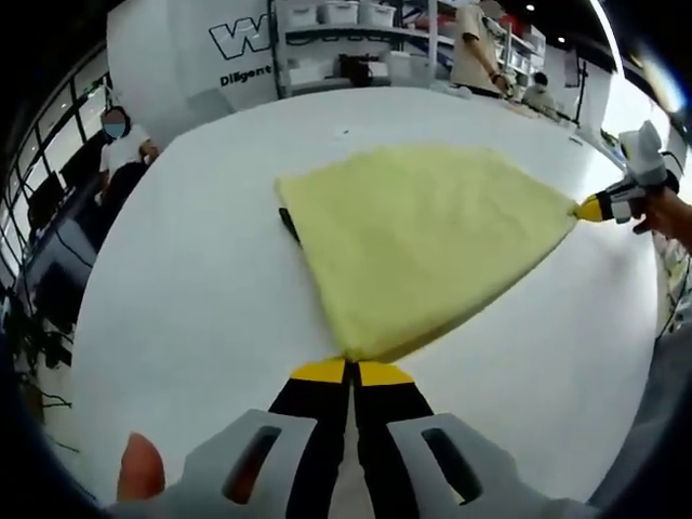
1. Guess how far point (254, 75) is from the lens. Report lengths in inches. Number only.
62.5
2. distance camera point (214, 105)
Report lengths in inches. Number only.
48.5
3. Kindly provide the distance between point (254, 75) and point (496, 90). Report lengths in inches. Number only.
84.3
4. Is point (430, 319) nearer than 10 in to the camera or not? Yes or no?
Yes
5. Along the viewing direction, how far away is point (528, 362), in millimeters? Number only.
106
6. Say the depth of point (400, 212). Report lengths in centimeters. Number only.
19.4
